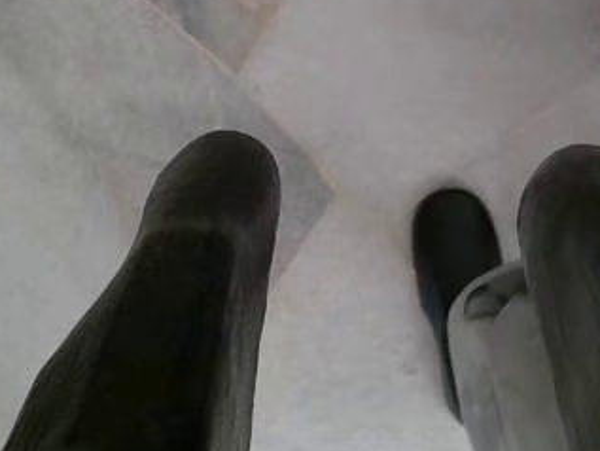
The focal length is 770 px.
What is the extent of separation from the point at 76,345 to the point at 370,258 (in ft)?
1.904

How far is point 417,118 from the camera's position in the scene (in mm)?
630

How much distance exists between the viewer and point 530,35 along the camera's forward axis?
0.610 metres

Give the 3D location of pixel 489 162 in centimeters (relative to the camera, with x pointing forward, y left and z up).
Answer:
(62.5, -15.6, 5.2)

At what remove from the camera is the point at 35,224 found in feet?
2.248

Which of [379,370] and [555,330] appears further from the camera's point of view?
[379,370]

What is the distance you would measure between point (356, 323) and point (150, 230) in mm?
576

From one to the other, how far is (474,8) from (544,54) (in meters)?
0.068

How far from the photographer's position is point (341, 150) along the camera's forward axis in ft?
2.103

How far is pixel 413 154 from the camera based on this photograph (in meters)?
0.633

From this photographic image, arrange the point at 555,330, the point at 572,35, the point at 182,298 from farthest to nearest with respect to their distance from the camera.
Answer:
the point at 572,35, the point at 555,330, the point at 182,298

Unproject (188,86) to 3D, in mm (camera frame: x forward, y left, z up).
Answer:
(655, 94, 119)

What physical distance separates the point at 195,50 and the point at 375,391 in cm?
32.3

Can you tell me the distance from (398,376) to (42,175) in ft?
1.144

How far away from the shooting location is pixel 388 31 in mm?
626

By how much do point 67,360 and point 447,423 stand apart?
61.6 centimetres

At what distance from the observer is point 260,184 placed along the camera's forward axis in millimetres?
99

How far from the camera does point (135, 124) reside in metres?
0.664

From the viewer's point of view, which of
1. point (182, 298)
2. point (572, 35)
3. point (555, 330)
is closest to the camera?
point (182, 298)

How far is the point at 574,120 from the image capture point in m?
0.612

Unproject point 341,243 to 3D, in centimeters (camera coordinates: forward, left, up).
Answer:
(64.8, -3.5, -1.4)

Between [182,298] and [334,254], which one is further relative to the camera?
[334,254]
